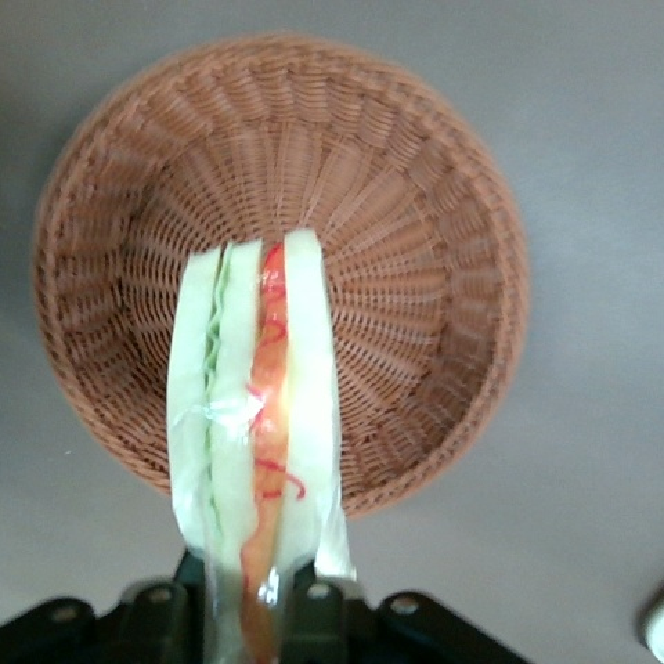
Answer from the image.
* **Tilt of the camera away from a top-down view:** 16°
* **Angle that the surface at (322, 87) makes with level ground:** 56°
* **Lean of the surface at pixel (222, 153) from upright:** 82°
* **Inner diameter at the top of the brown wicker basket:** 0.27m
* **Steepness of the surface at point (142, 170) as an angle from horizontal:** 56°
